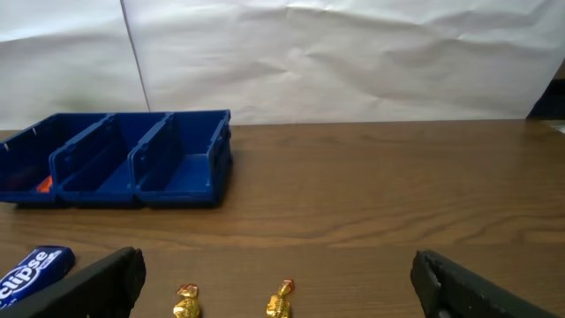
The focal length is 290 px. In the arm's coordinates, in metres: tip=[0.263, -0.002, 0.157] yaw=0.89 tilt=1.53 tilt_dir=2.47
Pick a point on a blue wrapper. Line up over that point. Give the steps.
Blue wrapper: pixel (40, 270)
Going straight down, the gripper lands: below the image
Error right in the image ≈ -0.236 m
Error up in the image ≈ 0.106 m
Image right, in the arm's axes = (cos(yaw), sin(yaw)) = (cos(0.89), sin(0.89)) = (0.629, 0.777)
Image up, in the arm's axes = (-sin(yaw), cos(yaw)) = (-0.777, 0.629)
Move = error right × image right + error up × image up = -0.236 × (0.629, 0.777) + 0.106 × (-0.777, 0.629) = (-0.231, -0.117) m
New position = tip + move = (0.263, -0.002) + (-0.231, -0.117) = (0.032, -0.119) m
Length of the move = √((-0.231)² + (-0.117)²) = 0.259 m
Lined up already (within 0.02 m)? 0.259 ≥ 0.02, so no
